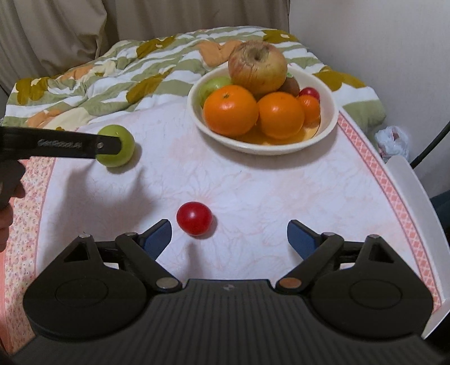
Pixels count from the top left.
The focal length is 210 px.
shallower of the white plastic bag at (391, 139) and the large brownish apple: large brownish apple
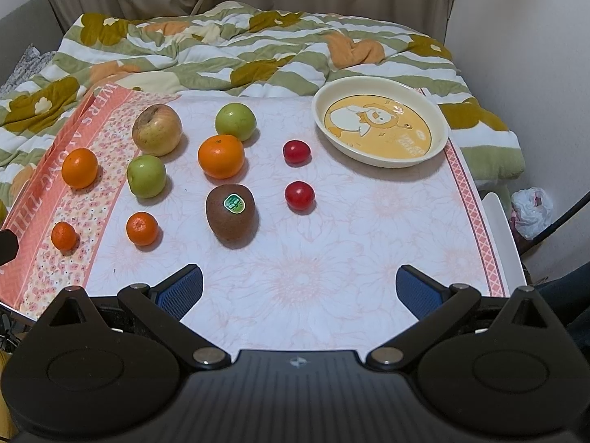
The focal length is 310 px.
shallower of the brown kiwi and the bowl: brown kiwi
